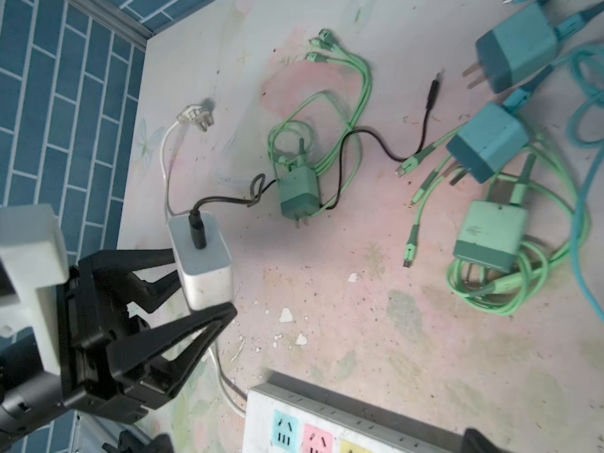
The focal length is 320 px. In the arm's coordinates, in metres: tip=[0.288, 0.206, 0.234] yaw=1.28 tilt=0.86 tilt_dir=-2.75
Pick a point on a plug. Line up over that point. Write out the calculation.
Plug: pixel (489, 140)
Spot straight below the gripper: (462, 366)
Offset right in the picture ≈ 0.040 m
Offset up in the picture ≈ 0.162 m
Picture right, in the arm's axes = (cos(yaw), sin(yaw)) = (cos(1.28), sin(1.28)) = (0.287, 0.958)
Picture up, in the arm's axes = (-sin(yaw), cos(yaw)) = (-0.958, 0.287)
Move = offset right · picture right + offset up · picture up = 0.040 · (0.287, 0.958) + 0.162 · (-0.958, 0.287) = (-0.144, 0.085) m
Goal = tip + move = (0.288, 0.206) + (-0.144, 0.085) = (0.144, 0.291) m
Length of the move = √((-0.144)² + 0.085²) = 0.167 m
Lined up before moving (within 0.02 m)? 0.167 ≥ 0.02, so no
